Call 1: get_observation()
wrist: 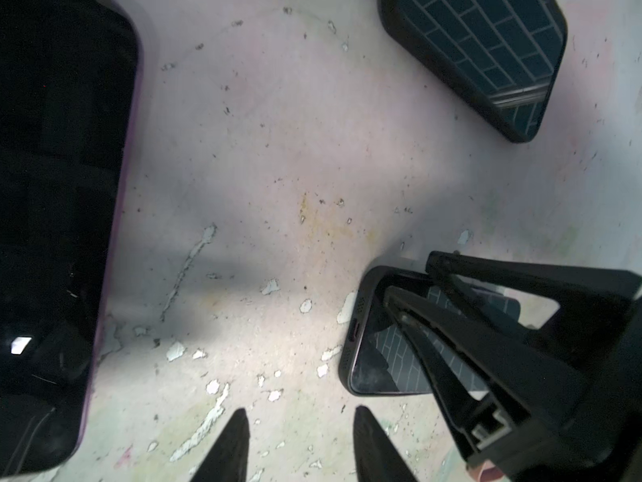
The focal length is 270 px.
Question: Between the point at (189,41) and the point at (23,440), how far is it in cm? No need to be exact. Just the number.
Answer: 14

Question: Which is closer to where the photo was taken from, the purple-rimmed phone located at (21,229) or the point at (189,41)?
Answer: purple-rimmed phone located at (21,229)

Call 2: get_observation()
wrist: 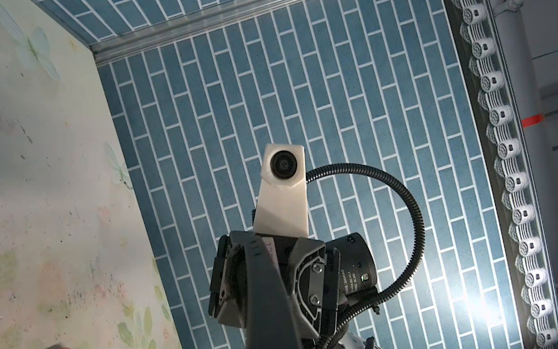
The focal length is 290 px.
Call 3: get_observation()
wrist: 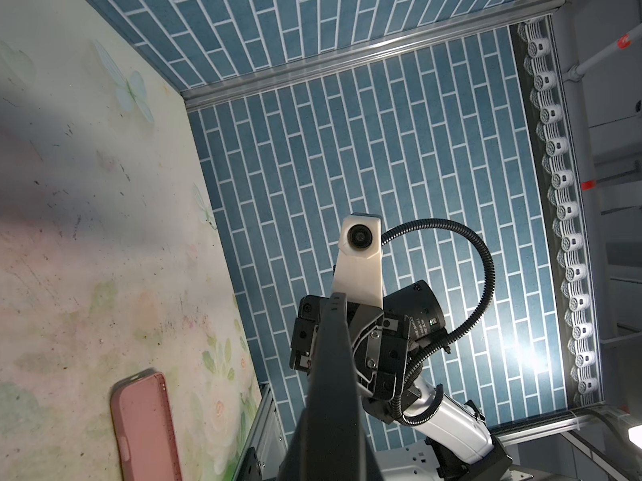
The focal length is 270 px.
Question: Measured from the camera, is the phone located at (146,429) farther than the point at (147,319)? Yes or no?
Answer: No.

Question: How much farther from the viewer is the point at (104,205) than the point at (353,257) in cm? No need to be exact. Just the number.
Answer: 11

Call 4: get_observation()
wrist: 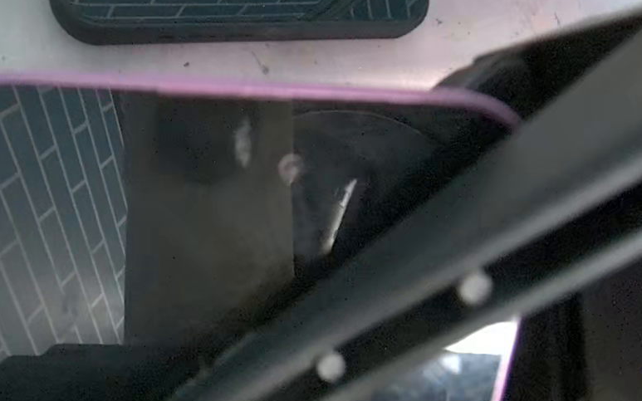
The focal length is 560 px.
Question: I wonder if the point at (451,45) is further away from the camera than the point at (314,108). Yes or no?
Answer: Yes.

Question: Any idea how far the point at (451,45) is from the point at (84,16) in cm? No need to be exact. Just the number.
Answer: 16

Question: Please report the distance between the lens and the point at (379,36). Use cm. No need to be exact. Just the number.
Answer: 26

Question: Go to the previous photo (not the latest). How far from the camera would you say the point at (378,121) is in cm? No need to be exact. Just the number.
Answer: 72

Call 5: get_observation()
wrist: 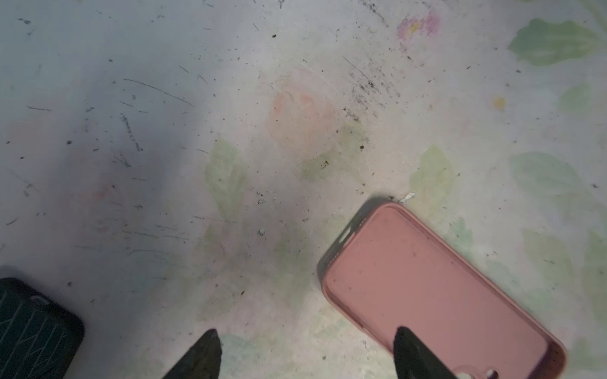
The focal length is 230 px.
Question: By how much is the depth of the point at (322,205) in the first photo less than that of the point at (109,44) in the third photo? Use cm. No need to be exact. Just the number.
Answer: 29

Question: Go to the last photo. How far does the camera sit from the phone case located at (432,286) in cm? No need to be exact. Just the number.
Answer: 15

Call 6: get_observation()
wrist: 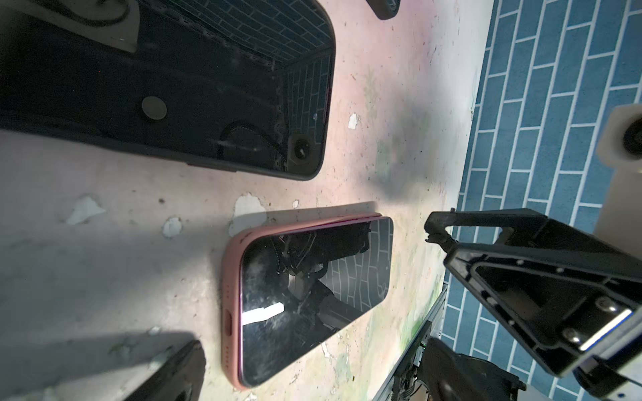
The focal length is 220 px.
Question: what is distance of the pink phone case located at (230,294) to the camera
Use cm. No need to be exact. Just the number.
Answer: 10

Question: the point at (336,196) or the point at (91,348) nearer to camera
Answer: point at (91,348)

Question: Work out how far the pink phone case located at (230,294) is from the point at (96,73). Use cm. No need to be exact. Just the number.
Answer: 8

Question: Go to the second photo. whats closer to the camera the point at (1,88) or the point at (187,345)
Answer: point at (1,88)

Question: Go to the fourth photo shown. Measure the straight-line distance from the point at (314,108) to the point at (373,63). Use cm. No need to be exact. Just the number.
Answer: 19

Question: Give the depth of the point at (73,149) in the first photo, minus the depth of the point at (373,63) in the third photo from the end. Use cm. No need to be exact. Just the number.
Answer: -18

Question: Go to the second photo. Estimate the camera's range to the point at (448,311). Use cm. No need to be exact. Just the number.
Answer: 75

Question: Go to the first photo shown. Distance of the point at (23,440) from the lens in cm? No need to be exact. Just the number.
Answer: 8

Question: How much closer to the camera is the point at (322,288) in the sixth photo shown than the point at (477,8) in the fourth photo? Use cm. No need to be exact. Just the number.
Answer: 15

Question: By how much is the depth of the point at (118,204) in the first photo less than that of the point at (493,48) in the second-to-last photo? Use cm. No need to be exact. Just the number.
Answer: 7

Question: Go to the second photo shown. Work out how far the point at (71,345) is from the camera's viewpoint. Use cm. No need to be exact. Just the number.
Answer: 32

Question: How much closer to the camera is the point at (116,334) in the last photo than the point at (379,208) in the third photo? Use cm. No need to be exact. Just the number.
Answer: 65

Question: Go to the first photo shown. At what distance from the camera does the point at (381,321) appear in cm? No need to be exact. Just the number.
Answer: 16

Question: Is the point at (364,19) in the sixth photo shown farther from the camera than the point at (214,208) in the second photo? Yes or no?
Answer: No.

